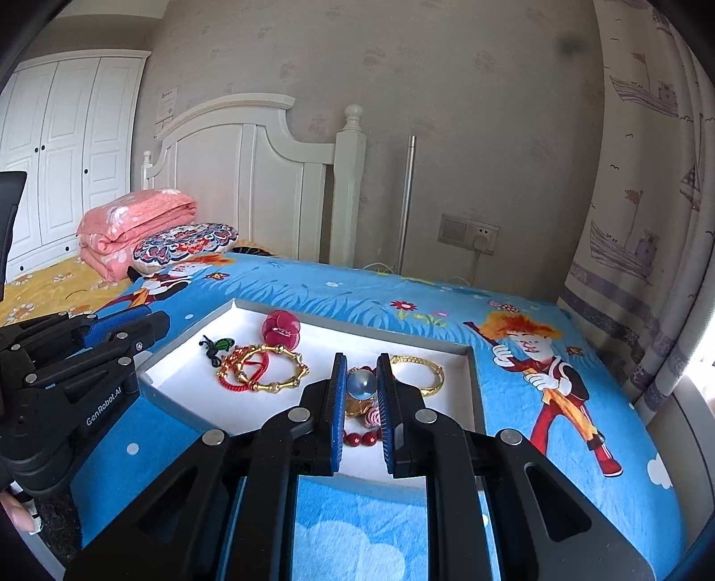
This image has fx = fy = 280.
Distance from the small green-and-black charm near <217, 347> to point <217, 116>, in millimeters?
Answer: 1150 millimeters.
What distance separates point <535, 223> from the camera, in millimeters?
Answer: 670 millimeters.
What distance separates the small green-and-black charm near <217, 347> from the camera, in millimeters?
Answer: 270 millimeters.
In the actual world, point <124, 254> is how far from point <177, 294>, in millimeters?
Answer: 762 millimeters.
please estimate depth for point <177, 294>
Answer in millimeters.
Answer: 383 millimeters.
